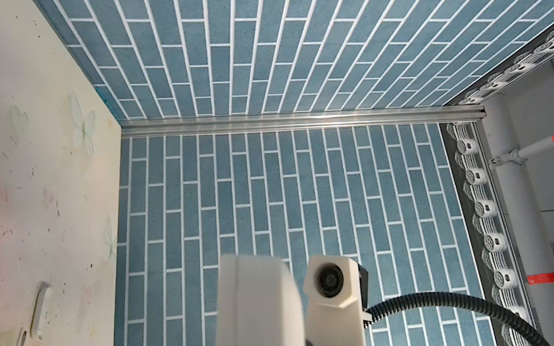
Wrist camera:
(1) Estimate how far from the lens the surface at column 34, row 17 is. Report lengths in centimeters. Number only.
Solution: 41.6
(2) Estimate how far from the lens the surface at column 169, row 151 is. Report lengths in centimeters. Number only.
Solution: 85.5
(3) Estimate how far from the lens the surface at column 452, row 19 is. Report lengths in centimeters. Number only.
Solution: 59.1
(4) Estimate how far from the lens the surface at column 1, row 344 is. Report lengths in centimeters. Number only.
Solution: 34.4
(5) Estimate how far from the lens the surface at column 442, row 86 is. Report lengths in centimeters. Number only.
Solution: 83.4
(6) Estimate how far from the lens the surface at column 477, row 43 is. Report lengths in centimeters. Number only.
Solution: 66.3
